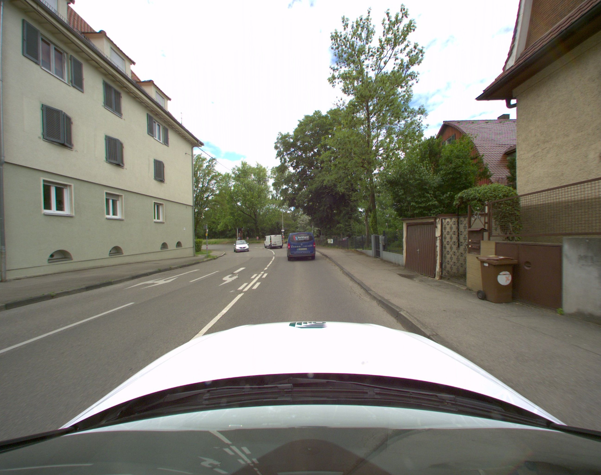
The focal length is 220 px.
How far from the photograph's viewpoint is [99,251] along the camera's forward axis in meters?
12.0

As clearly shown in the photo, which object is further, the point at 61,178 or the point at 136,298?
the point at 61,178

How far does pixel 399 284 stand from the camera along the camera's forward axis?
6.50 m

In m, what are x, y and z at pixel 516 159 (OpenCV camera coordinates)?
(5.64, -2.00, 5.75)

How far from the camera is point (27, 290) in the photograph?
22.9ft

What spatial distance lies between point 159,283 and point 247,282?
372 cm

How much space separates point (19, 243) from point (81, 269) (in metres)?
2.61

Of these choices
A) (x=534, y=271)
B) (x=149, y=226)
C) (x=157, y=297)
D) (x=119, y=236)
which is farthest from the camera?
(x=149, y=226)

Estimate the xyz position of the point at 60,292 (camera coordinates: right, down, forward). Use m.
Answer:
(-7.24, 1.65, 6.95)

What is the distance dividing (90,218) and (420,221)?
50.5ft

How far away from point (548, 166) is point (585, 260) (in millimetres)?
2845

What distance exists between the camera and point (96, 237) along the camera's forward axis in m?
11.8

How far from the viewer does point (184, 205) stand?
20.3m

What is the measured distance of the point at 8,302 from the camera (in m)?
5.82

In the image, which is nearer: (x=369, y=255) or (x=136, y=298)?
(x=136, y=298)

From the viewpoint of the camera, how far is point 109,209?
12.8 m

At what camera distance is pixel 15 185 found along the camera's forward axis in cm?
857

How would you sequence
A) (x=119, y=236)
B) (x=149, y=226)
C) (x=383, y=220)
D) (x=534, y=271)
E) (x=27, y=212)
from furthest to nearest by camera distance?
1. (x=383, y=220)
2. (x=149, y=226)
3. (x=119, y=236)
4. (x=27, y=212)
5. (x=534, y=271)

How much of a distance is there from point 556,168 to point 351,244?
1900 cm

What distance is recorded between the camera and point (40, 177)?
9.38 metres

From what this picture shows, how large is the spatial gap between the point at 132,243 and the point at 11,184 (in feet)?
20.4

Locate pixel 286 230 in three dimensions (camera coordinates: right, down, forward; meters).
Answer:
(-3.41, -1.73, 54.69)
